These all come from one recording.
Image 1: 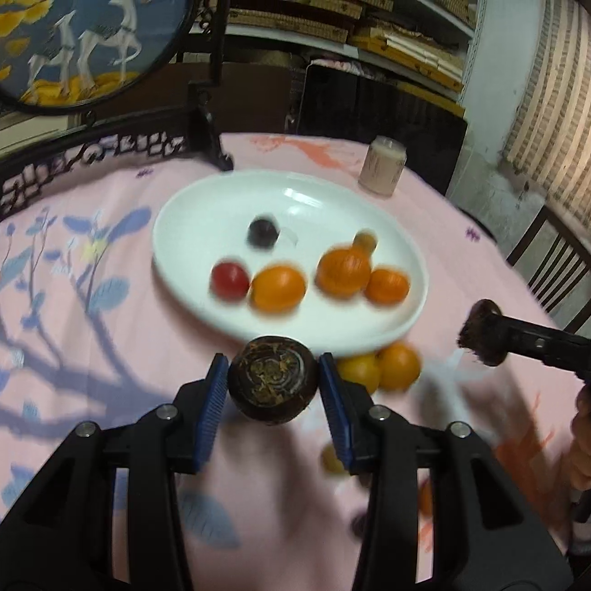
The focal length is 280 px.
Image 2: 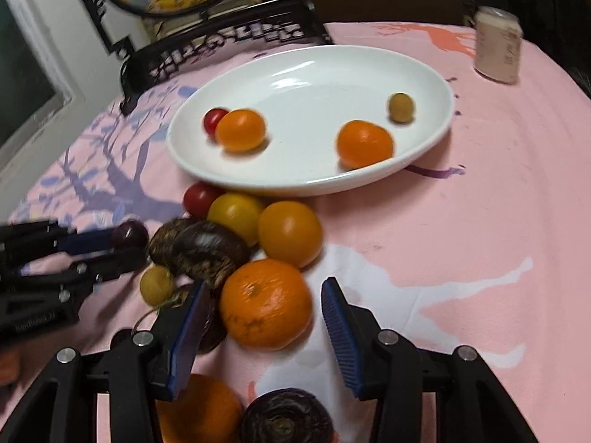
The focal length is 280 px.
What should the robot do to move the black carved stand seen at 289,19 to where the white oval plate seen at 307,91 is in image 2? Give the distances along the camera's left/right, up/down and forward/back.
0.5 cm to the right, 20.1 cm down, 11.3 cm back.
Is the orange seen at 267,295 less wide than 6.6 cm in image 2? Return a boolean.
True
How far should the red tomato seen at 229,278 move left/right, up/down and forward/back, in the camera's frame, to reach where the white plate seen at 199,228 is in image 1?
4.1 cm to the left, 5.1 cm up, 6.9 cm forward.
